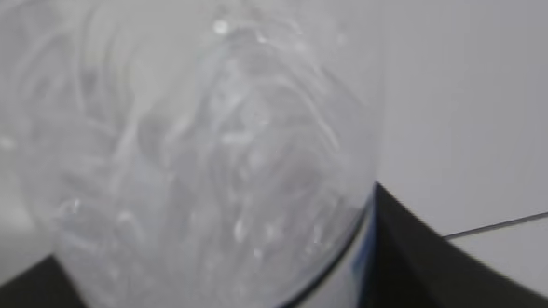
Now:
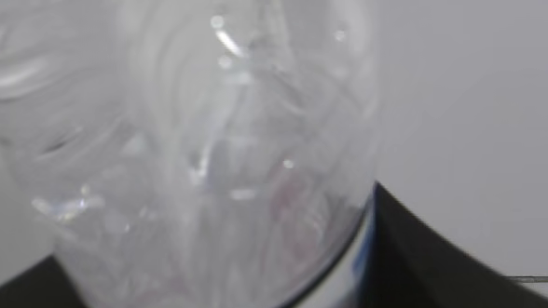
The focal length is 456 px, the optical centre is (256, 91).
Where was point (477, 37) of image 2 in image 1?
out of view
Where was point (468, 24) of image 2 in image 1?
out of view
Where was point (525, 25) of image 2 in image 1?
out of view
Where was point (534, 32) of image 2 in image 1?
out of view
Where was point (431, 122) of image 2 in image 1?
out of view
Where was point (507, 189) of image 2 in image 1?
out of view
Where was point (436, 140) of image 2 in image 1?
out of view
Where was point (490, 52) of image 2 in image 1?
out of view
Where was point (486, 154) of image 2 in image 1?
out of view
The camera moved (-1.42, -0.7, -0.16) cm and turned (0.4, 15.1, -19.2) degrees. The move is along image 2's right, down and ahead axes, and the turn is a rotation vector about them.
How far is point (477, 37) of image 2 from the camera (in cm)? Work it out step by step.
In image 1: out of view, so can't triangulate
Depth by eye ≈ 34.5 cm
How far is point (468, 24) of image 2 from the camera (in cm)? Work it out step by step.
In image 1: out of view, so can't triangulate
Depth by eye ≈ 34.8 cm
